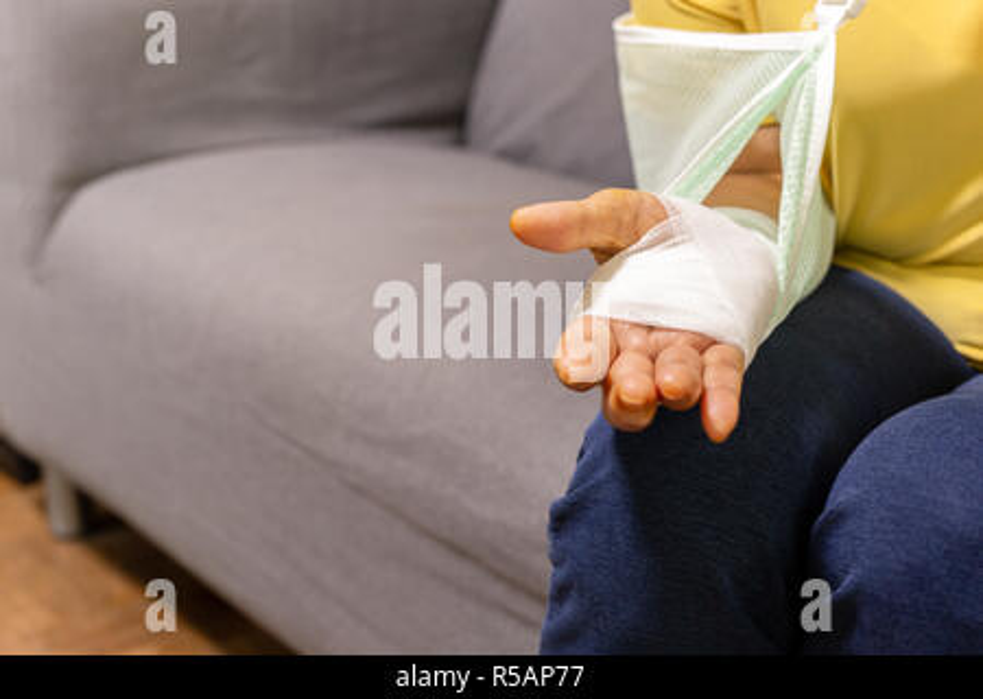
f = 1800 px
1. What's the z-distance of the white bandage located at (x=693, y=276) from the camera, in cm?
104.7 cm
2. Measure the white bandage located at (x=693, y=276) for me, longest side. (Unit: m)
0.110 m
